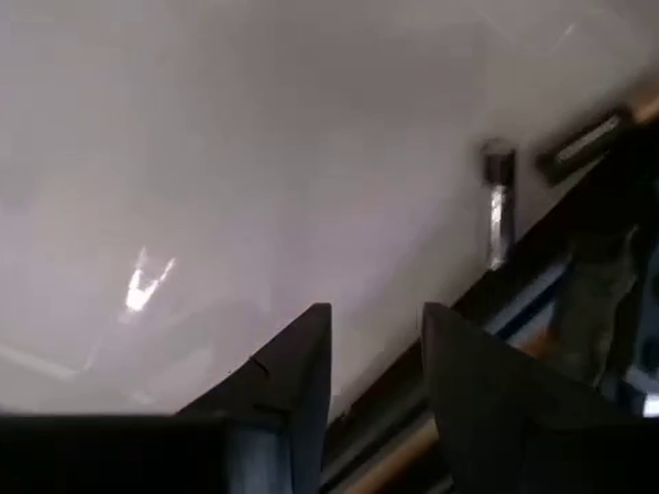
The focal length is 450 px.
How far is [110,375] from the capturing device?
203 mm

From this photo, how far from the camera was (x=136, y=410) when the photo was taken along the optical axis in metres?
0.22

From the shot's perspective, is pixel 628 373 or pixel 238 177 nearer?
pixel 628 373

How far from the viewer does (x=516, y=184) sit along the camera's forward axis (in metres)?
0.15

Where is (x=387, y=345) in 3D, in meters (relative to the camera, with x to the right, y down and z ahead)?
(0.026, 0.043, 0.196)

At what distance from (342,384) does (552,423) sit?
0.538 feet

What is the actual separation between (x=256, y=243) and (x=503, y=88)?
3.89 inches

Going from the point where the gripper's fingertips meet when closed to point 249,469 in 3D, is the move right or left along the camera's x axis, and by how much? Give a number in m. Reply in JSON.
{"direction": "left", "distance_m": 0.020}

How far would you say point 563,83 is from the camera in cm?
13.6

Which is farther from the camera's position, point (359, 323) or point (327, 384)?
point (359, 323)

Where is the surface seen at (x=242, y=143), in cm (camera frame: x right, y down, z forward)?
(-2.8, -3.4, 14.5)

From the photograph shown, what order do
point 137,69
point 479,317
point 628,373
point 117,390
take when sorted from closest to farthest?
point 628,373 → point 137,69 → point 479,317 → point 117,390

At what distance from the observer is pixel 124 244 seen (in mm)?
165

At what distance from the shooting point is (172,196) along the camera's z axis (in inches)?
6.09

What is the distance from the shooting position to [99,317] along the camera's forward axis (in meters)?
0.18

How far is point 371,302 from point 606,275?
85mm

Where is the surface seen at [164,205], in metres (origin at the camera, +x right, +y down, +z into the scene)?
(-0.058, -0.015, 0.156)

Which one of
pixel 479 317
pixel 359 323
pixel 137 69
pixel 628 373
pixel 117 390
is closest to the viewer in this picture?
pixel 628 373

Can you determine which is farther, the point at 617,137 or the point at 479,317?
the point at 479,317

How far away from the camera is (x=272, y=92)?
13.6 cm

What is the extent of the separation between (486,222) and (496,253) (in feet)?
0.05

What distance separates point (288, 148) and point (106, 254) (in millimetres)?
81

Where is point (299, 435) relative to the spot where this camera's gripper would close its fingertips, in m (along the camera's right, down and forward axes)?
(-0.017, 0.009, -0.045)

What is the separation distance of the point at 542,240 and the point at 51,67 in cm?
16.8

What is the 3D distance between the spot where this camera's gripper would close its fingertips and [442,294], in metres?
0.08

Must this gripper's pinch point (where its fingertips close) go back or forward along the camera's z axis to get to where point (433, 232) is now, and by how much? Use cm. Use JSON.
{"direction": "forward", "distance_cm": 5.6}

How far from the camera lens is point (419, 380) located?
18.5 cm
